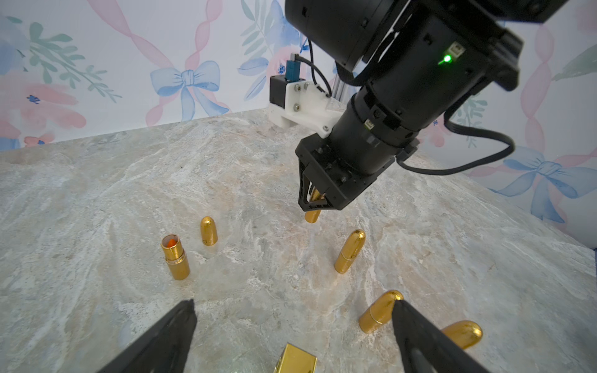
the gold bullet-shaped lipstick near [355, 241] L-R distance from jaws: Right by 0.071 meters
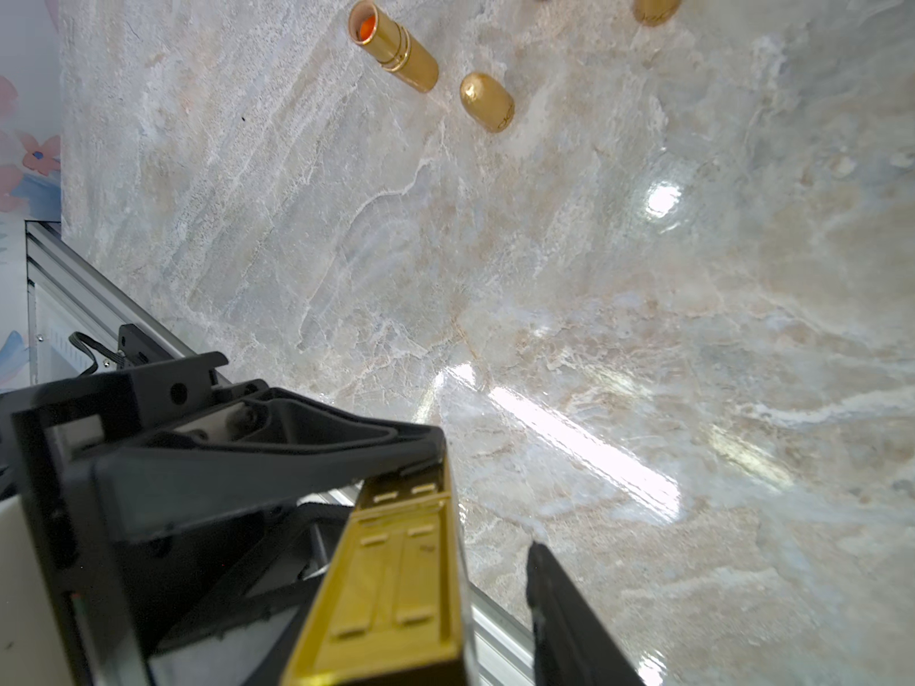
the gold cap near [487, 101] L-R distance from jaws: Right by 0.016 meters
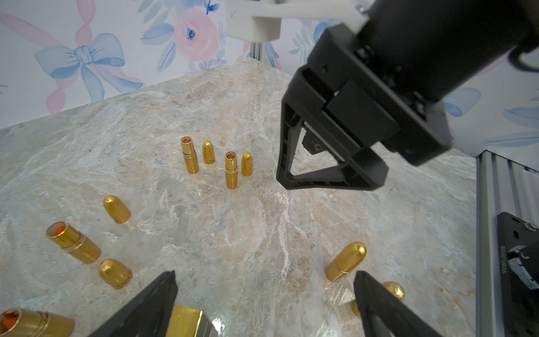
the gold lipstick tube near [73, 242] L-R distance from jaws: Left by 0.193 meters
